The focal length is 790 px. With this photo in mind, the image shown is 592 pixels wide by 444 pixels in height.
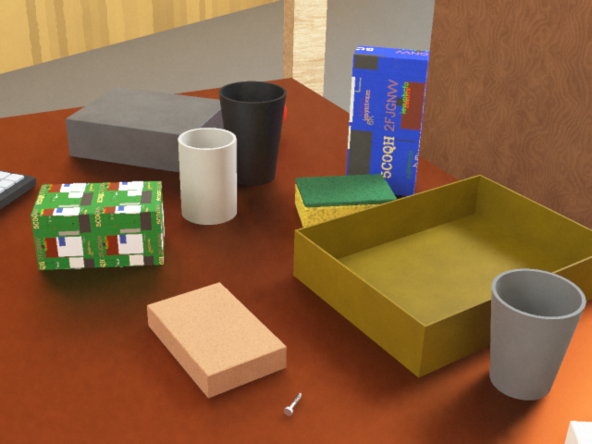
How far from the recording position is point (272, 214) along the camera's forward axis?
0.93 metres

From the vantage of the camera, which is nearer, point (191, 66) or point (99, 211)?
point (99, 211)

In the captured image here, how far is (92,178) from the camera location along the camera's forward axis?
3.294 feet

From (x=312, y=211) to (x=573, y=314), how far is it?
35.2 cm

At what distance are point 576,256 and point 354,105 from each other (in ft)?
1.01

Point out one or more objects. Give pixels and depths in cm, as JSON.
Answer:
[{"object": "box", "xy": [215, 339], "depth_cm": 67.2}]

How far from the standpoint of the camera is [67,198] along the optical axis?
2.658 ft

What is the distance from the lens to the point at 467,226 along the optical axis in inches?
35.76

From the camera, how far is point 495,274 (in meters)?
0.82

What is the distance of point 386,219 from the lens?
0.85 metres

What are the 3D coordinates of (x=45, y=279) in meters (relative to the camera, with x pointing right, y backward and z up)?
(-0.252, -0.791, -0.058)

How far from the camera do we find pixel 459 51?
56.98 inches

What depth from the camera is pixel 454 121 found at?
4.924 feet

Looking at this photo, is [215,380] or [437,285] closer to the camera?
[215,380]

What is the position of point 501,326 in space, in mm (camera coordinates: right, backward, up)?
(163, -625, -83)

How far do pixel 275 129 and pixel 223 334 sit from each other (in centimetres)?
35.9

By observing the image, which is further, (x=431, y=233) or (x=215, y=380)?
(x=431, y=233)

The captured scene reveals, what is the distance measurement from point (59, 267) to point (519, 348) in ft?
1.51
